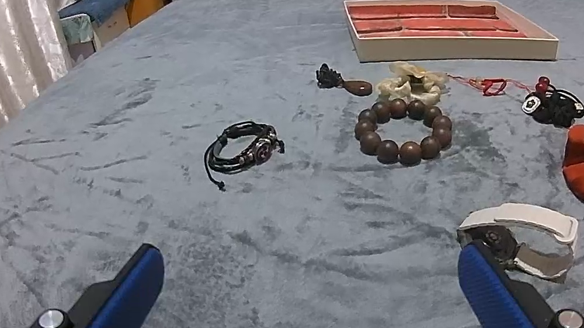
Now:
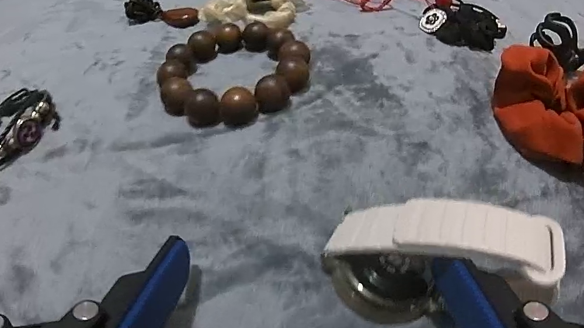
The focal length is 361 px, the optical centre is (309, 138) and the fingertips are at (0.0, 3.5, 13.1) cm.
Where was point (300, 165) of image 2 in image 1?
[445, 189]
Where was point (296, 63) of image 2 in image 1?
[444, 130]
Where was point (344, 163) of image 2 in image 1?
[469, 191]
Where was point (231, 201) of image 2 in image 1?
[407, 204]
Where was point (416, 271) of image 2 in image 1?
[503, 245]
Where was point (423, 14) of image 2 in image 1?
[525, 99]
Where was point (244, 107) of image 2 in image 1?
[414, 154]
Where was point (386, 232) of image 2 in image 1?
[490, 217]
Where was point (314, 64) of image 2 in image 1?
[454, 131]
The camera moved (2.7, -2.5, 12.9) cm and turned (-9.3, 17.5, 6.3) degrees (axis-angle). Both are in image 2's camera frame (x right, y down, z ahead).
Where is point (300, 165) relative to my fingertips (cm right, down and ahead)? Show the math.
Match in image 1: (445, 189)
Lens distortion: too large to triangulate
Estimated depth ~ 16.5 cm
Right of the camera = (x - centre x) * depth / focal length = (300 - 309) * 16.5 / 361 = -0.4 cm
Down from the camera = (y - centre y) * depth / focal length = (165 - 138) * 16.5 / 361 = 1.2 cm
Offset = (right, down, depth) - fingertips = (-0.4, 1.2, 16.5) - (0.0, 3.5, 13.1) = (-0.4, -2.3, 3.4) cm
Between the fingers? no
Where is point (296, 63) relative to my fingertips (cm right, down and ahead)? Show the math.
Match in image 1: (444, 130)
Lens distortion: too large to triangulate
Estimated depth ~ 19.8 cm
Right of the camera = (x - centre x) * depth / focal length = (296 - 309) * 19.8 / 361 = -0.7 cm
Down from the camera = (y - centre y) * depth / focal length = (63 - 138) * 19.8 / 361 = -4.1 cm
Offset = (right, down, depth) - fingertips = (-0.7, -4.1, 19.8) - (0.0, 3.5, 13.1) = (-0.7, -7.6, 6.7) cm
Between the fingers? no
